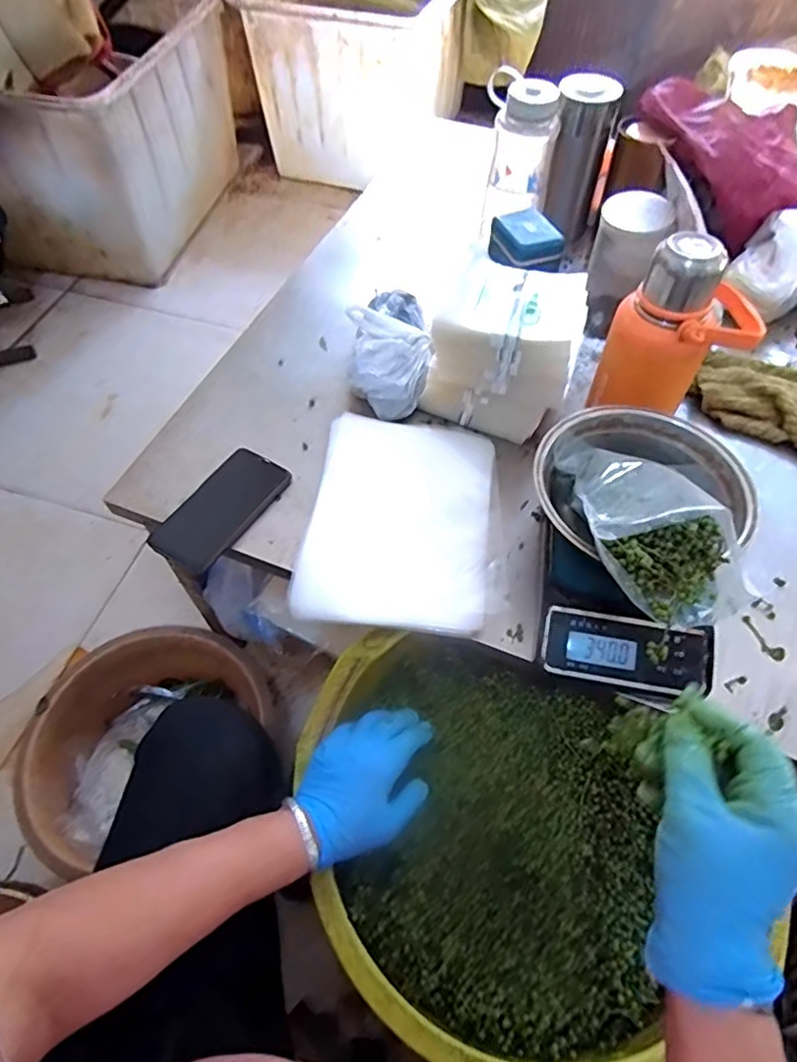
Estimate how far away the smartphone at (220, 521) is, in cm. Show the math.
Edge pixels: (269, 460), (170, 561)
Real span across the view ~ 15.0 cm
Span in the image = sqrt((269 - 170)**2 + (561 - 460)**2) = 141 px
Focal length ~ 590 px
Distance = focal length * real span / span in the image = 590 * 15.0 / 141 = 62.8 cm
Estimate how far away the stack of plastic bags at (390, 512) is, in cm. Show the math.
Edge pixels: (387, 422), (387, 627)
Real span across the view ~ 21.1 cm
Span in the image = 627 - 422 = 205 px
Distance = focal length * real span / span in the image = 590 * 21.1 / 205 = 60.7 cm
